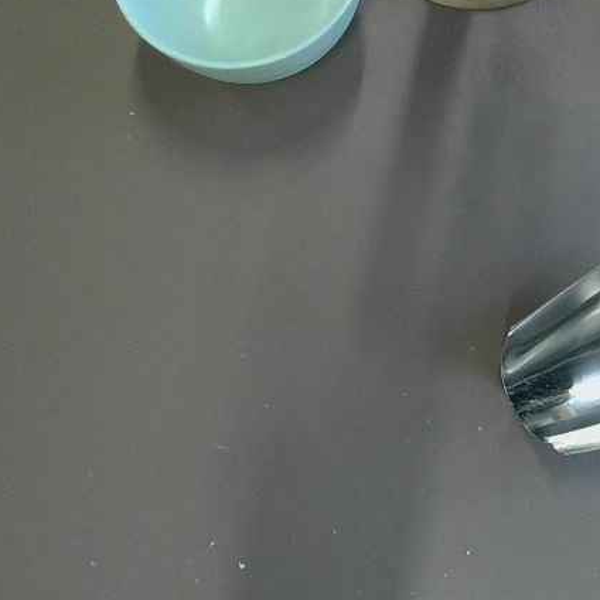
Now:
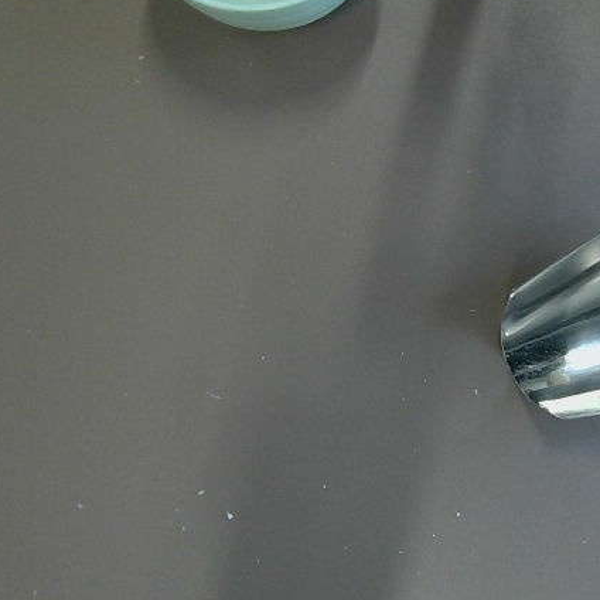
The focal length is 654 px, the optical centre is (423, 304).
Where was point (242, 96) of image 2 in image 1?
[234, 147]
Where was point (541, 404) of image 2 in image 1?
[545, 439]
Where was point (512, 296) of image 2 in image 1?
[512, 332]
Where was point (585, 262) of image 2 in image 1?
[583, 295]
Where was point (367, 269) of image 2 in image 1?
[365, 312]
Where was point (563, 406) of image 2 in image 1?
[567, 441]
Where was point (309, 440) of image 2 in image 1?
[316, 486]
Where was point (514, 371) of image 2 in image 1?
[517, 407]
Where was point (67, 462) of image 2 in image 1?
[77, 519]
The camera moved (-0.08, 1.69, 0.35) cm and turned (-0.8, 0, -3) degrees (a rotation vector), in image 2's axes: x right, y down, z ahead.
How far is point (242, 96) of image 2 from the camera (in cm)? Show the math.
Match in image 1: (234, 147)
Lens distortion: small
With the camera's turn undone = (234, 147) rotated by (0.8, 0, 3) degrees = (242, 128)
Parallax in y = 128 - 96 = 32 px
Pixels from centre = 128 - 304 = -176 px
Depth = (focal length * move down - pixels from centre * move ahead) / parallax = (654 * 1.69 - (-176) * 0.35) / 32 = (1105.26 - (-61.6)) / 32 = 1166.86 / 32 = 36.5 cm
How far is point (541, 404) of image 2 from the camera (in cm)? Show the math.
Match in image 1: (545, 439)
Lens distortion: small
With the camera's turn undone = (545, 439) rotated by (0.8, 0, 3) degrees = (538, 436)
Parallax in y = 436 - 404 = 32 px
Pixels from centre = 436 - 304 = 132 px
Depth = (focal length * move down - pixels from centre * move ahead) / parallax = (654 * 1.69 - 132 * 0.35) / 32 = (1105.26 - 46.2) / 32 = 1059.06 / 32 = 33.1 cm
